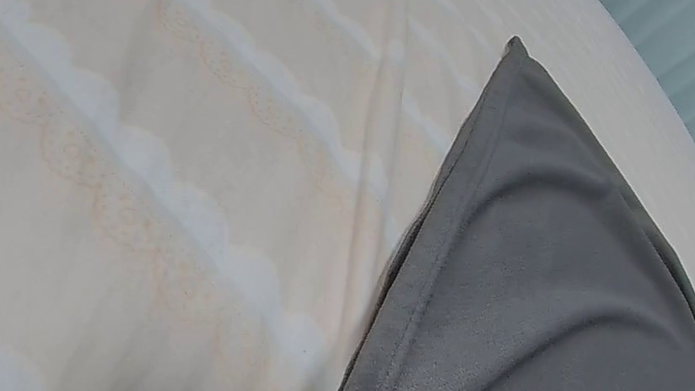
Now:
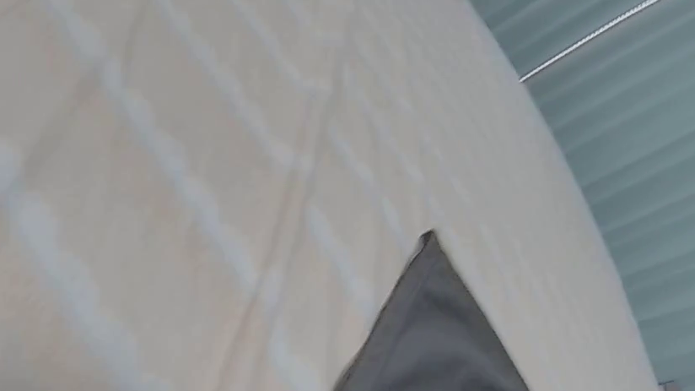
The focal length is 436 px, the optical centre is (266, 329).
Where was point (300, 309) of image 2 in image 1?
[422, 85]
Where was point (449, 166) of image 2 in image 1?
[522, 19]
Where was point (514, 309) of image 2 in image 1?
[611, 144]
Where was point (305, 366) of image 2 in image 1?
[437, 128]
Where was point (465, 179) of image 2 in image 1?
[538, 31]
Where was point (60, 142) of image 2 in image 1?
out of view
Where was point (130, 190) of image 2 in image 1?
out of view
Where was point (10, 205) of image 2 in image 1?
out of view
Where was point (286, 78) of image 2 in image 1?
out of view
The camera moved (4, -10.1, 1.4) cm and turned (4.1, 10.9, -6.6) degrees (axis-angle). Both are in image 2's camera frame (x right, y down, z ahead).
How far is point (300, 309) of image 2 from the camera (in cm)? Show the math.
Same point in image 1: (422, 85)
Lens distortion: too large to triangulate
Depth by eye ≈ 22.7 cm
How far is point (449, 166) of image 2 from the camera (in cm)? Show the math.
Same point in image 1: (522, 19)
Lens distortion: too large to triangulate
Depth by eye ≈ 40.9 cm
